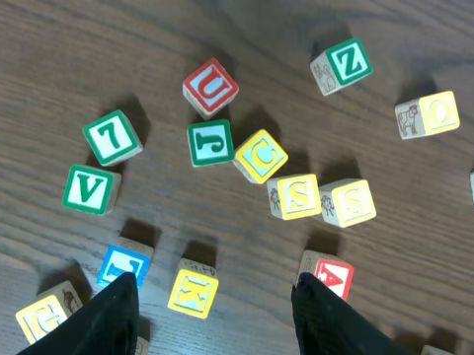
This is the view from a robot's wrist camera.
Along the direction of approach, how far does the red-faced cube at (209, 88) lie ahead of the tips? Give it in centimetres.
16.4 cm
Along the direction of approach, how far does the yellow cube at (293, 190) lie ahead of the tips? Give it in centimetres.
13.8 cm
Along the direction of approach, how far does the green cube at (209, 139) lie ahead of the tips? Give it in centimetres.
14.8 cm
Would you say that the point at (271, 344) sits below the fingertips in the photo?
yes
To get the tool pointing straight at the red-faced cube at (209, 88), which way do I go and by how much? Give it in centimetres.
0.2 cm left, then 2.9 cm up
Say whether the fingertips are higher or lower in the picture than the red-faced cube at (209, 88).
lower
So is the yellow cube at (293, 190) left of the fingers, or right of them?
right
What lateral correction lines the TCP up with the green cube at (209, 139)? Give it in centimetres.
0.2 cm left
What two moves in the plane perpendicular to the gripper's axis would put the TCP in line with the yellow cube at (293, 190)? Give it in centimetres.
6.0 cm right, then 4.1 cm down
